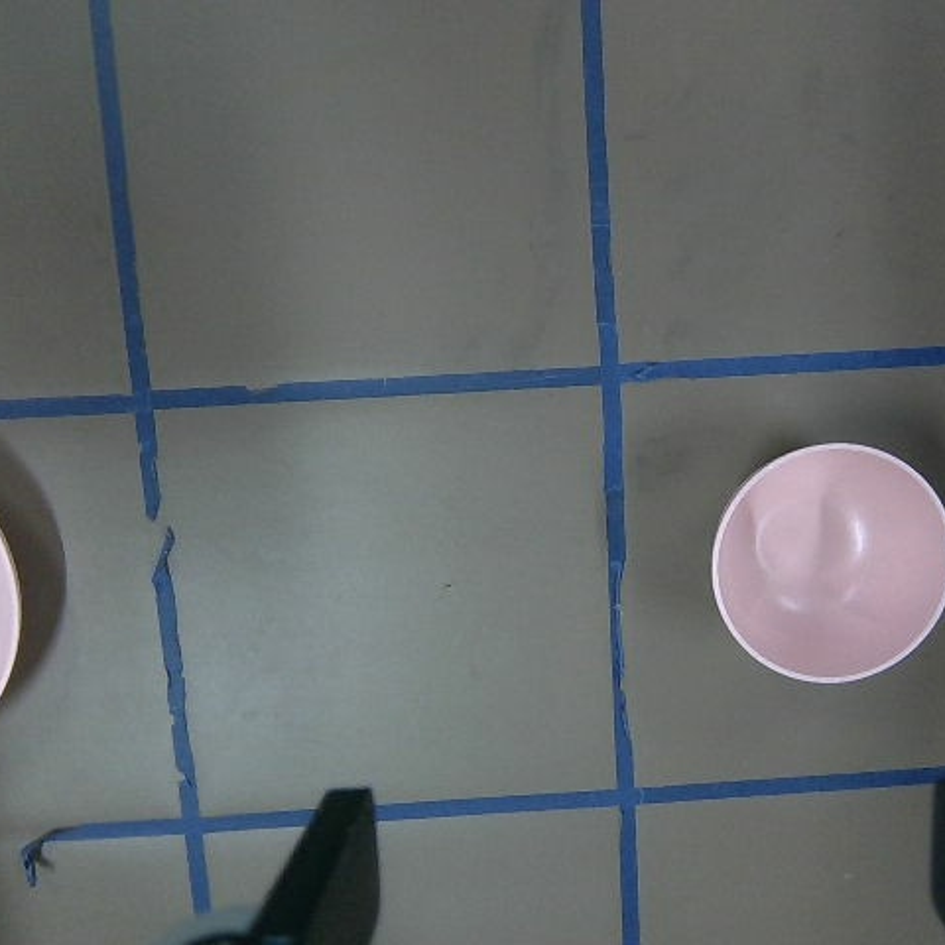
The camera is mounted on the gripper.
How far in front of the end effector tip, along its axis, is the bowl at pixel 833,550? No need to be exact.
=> 13 inches
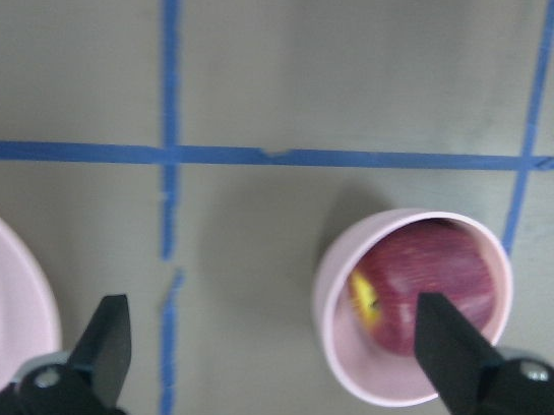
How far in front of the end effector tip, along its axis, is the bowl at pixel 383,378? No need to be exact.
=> 4 inches
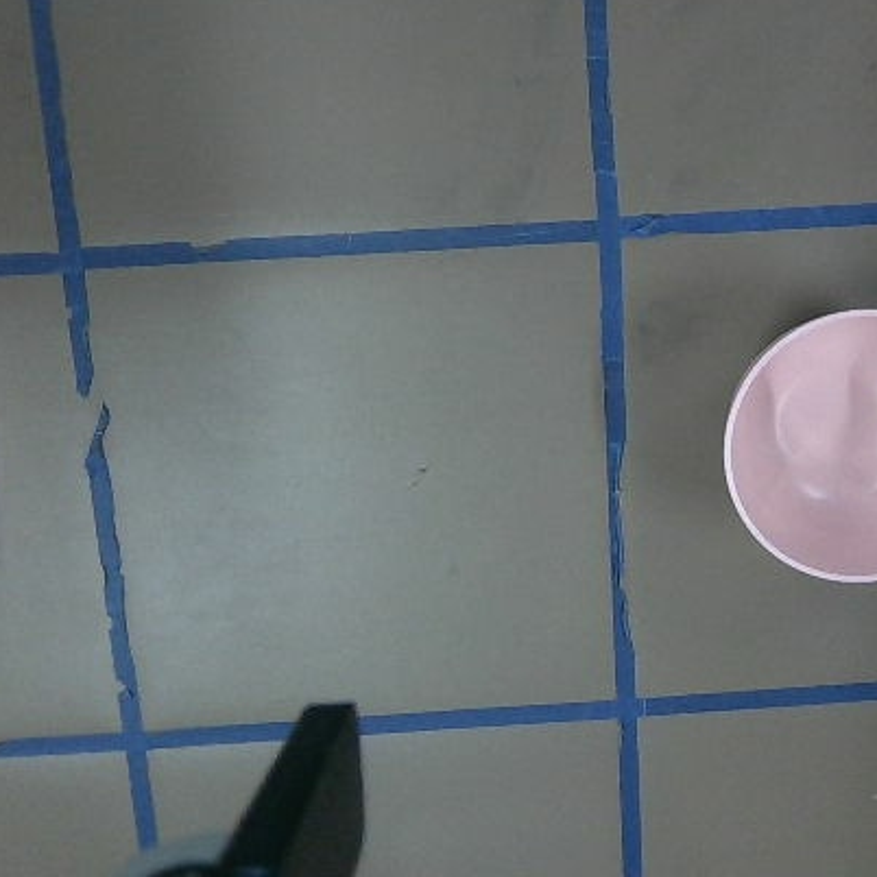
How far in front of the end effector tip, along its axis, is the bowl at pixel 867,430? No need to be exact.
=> 13 inches
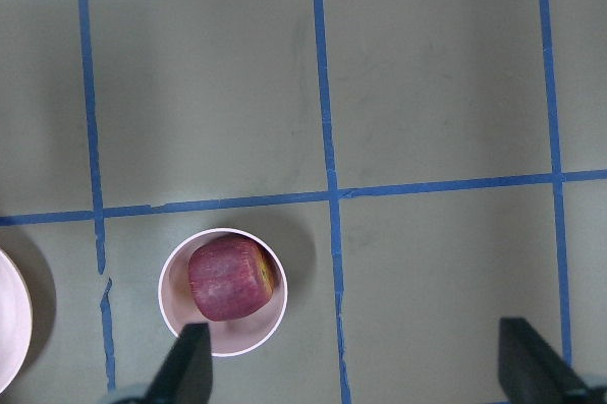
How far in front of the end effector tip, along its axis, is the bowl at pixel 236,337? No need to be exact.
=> 11 inches
